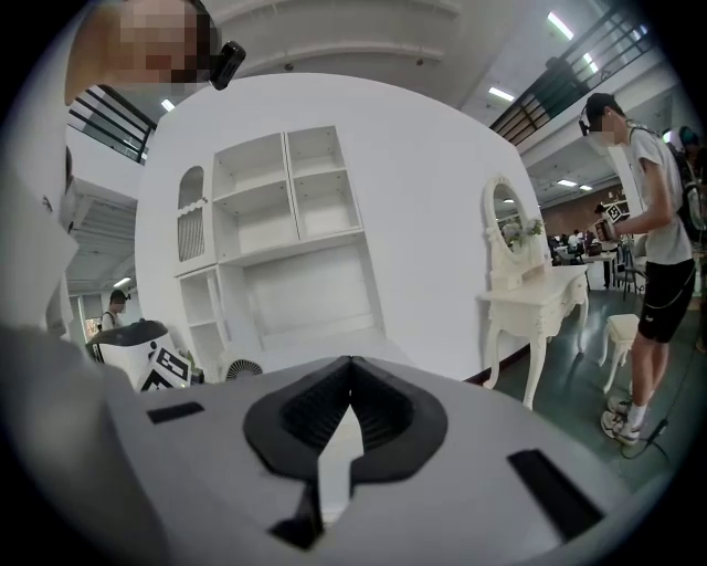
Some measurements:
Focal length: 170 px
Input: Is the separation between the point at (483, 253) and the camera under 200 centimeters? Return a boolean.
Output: true
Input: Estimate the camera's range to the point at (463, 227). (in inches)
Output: approximately 39.6 inches
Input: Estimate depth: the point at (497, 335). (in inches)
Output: approximately 34.3 inches
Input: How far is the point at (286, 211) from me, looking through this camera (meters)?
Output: approximately 0.906 meters
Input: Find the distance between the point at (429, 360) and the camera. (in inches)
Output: approximately 39.5 inches
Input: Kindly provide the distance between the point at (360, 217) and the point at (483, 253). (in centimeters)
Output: approximately 96.9 centimeters
